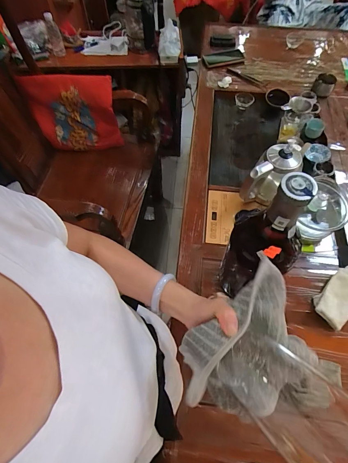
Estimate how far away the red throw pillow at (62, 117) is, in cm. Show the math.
Opposite edges: (16, 81), (111, 81)
Physical size ≈ 40.2 cm
Size in pixels = 111 - 16 = 95 px
Focal length ≈ 280 px
Depth = focal length · physical size / size in pixels = 280 · 40.2 / 95 = 118.5 cm
